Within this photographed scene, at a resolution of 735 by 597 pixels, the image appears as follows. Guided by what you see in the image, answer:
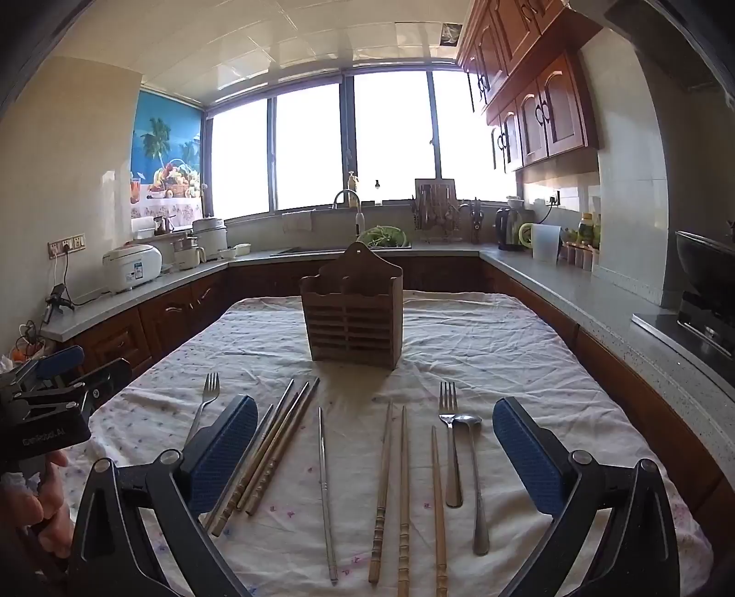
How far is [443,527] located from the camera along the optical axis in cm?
17.4

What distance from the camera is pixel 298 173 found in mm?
2019

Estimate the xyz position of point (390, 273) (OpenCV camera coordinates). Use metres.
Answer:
(0.027, -0.065, 0.439)

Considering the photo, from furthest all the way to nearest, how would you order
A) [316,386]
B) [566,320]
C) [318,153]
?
[318,153] → [566,320] → [316,386]

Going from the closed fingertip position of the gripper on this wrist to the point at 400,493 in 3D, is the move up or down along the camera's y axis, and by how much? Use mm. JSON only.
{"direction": "down", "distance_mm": 121}

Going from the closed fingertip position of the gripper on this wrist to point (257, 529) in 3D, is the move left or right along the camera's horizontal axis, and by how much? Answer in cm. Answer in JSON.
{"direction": "left", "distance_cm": 9.8}

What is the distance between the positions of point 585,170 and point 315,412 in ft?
4.819

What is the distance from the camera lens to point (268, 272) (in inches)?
59.30

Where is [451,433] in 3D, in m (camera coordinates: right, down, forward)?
(0.085, 0.128, 0.281)

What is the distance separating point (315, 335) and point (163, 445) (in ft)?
0.938

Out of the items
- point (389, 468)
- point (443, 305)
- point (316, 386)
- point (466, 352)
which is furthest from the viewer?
point (443, 305)

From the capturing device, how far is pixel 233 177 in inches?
80.84

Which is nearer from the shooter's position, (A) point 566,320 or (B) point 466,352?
(B) point 466,352

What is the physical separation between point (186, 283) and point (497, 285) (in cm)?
143.5

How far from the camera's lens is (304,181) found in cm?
203.4

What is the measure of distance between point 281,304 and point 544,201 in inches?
67.48

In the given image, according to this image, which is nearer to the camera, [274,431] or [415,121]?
[274,431]

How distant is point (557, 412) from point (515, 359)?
5.58 inches

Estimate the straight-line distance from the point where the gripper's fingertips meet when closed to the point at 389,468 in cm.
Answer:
16.0

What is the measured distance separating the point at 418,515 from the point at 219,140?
2868 millimetres

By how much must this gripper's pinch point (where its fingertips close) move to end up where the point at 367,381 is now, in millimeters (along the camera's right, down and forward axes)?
(-10, 57, 264)

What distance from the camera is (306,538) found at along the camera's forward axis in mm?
168

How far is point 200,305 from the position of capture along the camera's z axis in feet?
4.218

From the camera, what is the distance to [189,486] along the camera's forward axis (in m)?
0.055

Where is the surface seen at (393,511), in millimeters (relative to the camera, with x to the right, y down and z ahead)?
(17, 164, 195)

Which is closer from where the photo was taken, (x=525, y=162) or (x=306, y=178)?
(x=525, y=162)

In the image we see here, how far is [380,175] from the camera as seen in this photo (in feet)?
6.337
